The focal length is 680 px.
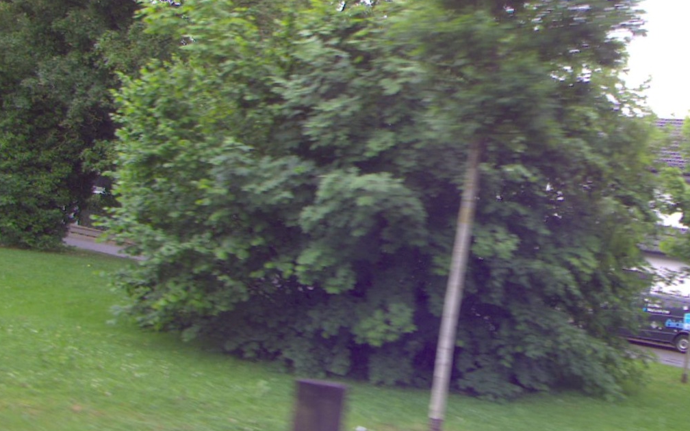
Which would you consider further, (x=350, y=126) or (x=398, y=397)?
(x=350, y=126)

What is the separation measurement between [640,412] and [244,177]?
642 centimetres

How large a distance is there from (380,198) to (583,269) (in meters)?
3.39

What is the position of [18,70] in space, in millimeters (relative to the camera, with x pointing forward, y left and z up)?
(26569, 11095, 4703)

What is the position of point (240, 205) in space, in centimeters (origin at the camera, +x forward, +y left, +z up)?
(900, 128, 11)

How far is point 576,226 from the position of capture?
10.4 meters

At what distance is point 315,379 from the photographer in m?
8.70

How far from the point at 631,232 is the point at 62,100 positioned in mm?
19841

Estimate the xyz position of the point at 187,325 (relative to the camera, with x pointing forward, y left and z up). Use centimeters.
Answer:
(1150, 250, -175)

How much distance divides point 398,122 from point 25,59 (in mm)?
21871

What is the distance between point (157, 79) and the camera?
1038cm

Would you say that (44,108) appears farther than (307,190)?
Yes

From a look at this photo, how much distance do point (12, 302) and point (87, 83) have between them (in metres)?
14.0

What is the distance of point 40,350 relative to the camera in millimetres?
7829

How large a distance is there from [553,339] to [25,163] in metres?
22.9

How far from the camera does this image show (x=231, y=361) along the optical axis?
931cm

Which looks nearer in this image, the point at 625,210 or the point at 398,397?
the point at 398,397

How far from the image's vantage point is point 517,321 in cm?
923

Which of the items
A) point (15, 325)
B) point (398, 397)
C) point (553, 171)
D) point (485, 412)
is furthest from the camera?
point (553, 171)

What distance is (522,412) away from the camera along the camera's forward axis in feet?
25.9

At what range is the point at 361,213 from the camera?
26.0 feet

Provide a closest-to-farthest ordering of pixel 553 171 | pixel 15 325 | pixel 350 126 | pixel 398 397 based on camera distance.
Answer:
pixel 398 397, pixel 350 126, pixel 15 325, pixel 553 171

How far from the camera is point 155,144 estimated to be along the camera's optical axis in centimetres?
1087
